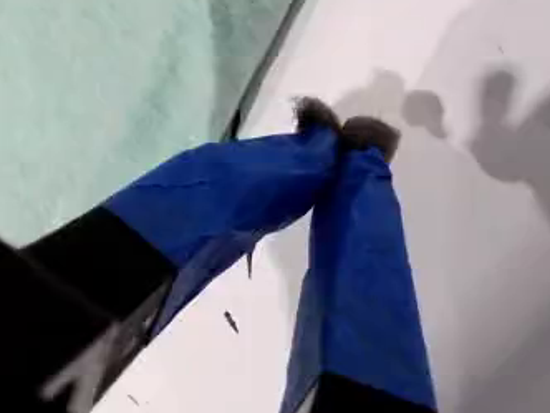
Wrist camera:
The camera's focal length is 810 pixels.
Distance, point (511,32) to point (540,342) (centimeters)? Format: JSON
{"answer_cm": 6.0}
Please tell me the depth of point (411,27) as seen from the camera. (Unit: centimeters) Format: JSON
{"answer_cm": 15.7}
Tell me if point (540,342) is nearer to the camera than 30 cm. Format: JSON
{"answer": true}
In this picture, how far from the camera is point (519,72) (centimeters)? Format: JSON
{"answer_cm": 14.5}
What's the length of the vector from point (512,133) to point (476,166) (centimeters)? Format: JSON
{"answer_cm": 1.0}
depth from camera for point (511,32)
(Unit: centimeters) Format: JSON
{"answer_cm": 14.5}
